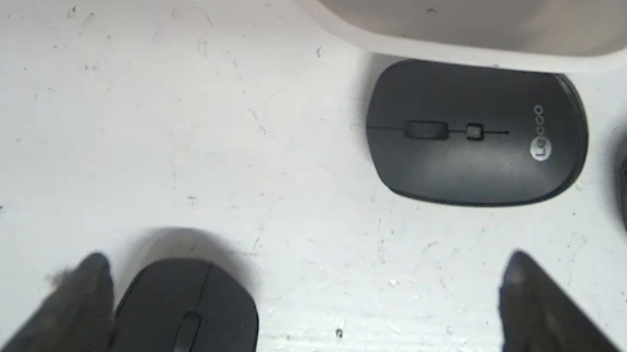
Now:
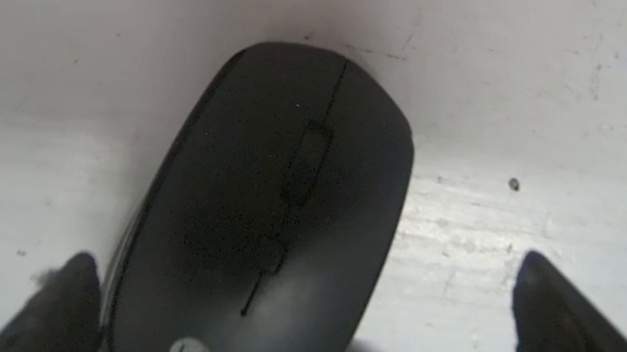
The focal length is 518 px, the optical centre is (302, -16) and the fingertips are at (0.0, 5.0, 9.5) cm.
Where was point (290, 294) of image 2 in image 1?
out of view
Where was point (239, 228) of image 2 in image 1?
out of view
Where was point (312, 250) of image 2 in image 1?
out of view
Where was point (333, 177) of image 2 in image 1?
[203, 347]
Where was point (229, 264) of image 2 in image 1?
out of view
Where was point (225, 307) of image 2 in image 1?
out of view
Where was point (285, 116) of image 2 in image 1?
[170, 311]
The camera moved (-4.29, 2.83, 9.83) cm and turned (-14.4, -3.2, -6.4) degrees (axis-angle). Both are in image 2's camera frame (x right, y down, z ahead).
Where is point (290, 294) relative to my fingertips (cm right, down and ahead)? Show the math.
Match in image 1: out of view, so can't triangulate
Depth by eye ≈ 11.3 cm
Right of the camera ≈ -0.3 cm
Down from the camera ≈ 6.3 cm
From the fingertips = (right, down, depth) − fingertips = (-0.3, 6.3, 11.3) − (0.0, 5.0, 9.5) = (-0.3, 1.3, 1.8) cm
Between the fingers? no
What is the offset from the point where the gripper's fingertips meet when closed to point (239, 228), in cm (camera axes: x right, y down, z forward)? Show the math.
Match in image 1: out of view, so can't triangulate
Depth by eye ≈ 11.4 cm
Right of the camera ≈ -1.4 cm
Down from the camera ≈ 5.0 cm
From the fingertips = (right, down, depth) − fingertips = (-1.4, 5.0, 11.4) − (0.0, 5.0, 9.5) = (-1.4, 0.0, 1.9) cm
Between the fingers? no
